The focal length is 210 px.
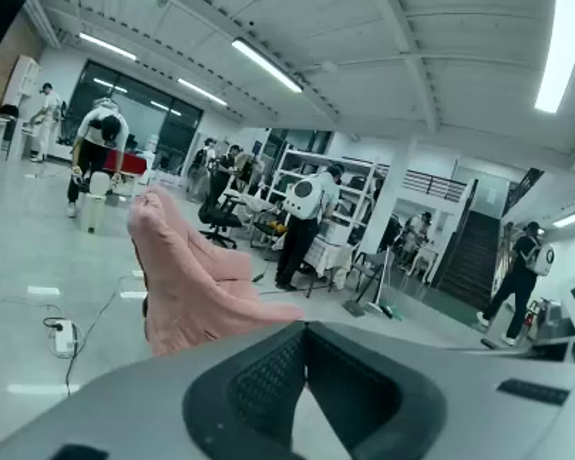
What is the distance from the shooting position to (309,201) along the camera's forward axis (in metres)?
2.16

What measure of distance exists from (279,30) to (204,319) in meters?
3.07

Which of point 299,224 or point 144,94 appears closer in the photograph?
point 299,224

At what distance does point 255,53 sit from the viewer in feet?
6.96

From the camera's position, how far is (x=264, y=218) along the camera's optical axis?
361.4 cm

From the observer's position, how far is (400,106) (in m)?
2.71

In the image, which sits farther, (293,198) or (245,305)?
(293,198)

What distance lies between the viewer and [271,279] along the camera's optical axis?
2551mm

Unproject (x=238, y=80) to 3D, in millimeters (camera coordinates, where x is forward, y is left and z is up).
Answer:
(3790, 1045, 3063)

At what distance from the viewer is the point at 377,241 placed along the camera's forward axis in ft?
10.55

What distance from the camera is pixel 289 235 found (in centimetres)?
243.6

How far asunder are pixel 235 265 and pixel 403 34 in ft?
7.66

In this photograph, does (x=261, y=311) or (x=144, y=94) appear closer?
(x=261, y=311)

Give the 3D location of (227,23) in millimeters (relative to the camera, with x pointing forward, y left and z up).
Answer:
(1975, 798, 2569)

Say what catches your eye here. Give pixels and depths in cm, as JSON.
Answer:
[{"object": "pink chair", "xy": [190, 282], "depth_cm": 56.0}]

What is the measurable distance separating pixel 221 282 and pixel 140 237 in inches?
26.03

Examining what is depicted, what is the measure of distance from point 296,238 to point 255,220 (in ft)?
4.51

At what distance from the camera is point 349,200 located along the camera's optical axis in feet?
11.19
